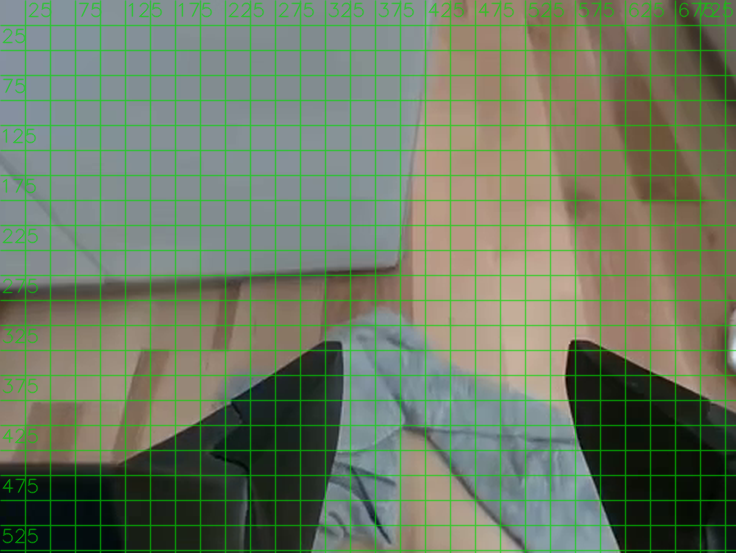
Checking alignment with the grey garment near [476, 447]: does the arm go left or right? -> right
